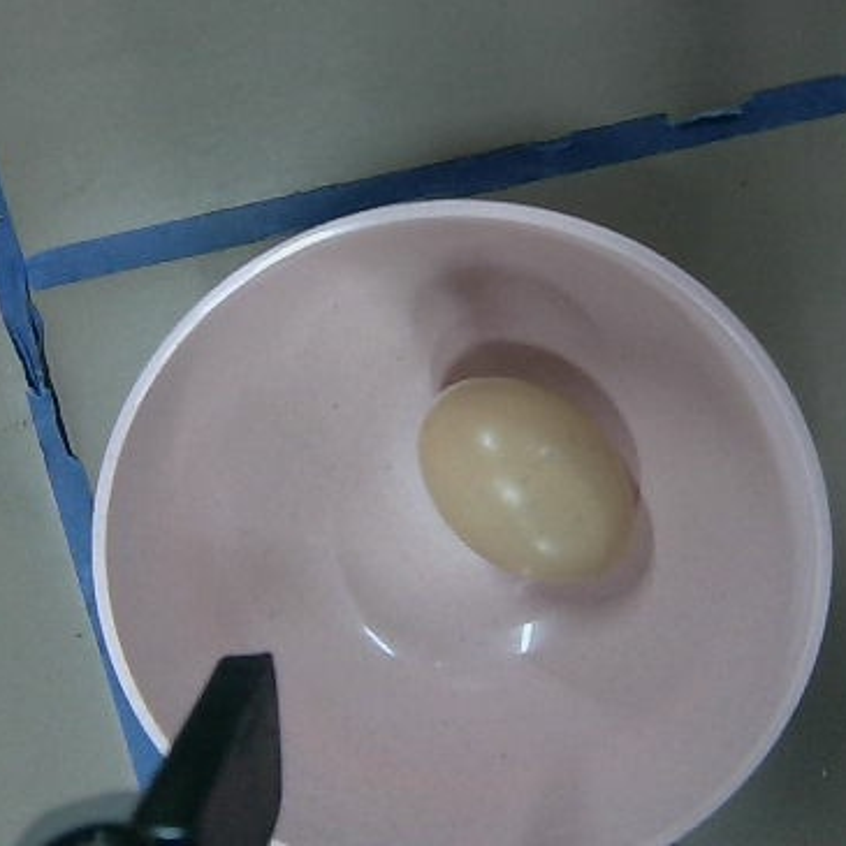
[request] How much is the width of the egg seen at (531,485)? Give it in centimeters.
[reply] Around 5.5 centimeters across.
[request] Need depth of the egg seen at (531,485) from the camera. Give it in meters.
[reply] Looks like 0.245 meters.
